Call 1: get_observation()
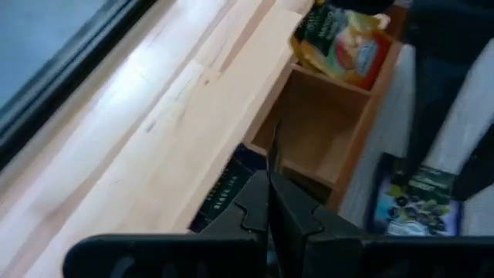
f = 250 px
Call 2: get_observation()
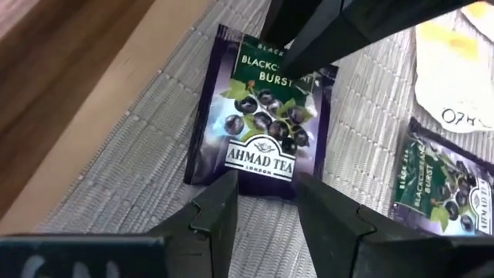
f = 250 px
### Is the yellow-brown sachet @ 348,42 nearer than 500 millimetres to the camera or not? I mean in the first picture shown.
yes

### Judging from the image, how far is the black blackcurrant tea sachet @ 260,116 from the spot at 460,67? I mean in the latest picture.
Looks like 172 millimetres.

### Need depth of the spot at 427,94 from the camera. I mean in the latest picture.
About 161 millimetres.

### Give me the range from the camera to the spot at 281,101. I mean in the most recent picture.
Roughly 112 millimetres from the viewpoint.

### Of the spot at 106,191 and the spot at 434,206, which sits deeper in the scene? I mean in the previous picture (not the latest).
It would be the spot at 106,191.

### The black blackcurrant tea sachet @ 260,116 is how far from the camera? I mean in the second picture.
I'd say 108 millimetres.

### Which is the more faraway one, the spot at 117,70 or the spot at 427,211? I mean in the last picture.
The spot at 427,211, by depth.

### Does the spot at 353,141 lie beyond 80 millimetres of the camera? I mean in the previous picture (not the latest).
yes

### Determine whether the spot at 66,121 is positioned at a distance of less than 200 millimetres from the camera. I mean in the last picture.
yes

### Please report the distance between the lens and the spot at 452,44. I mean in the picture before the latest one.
Around 104 millimetres.

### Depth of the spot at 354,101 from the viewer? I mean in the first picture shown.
I'd estimate 207 millimetres.

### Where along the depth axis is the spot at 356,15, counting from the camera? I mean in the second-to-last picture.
The spot at 356,15 sits about 209 millimetres away.

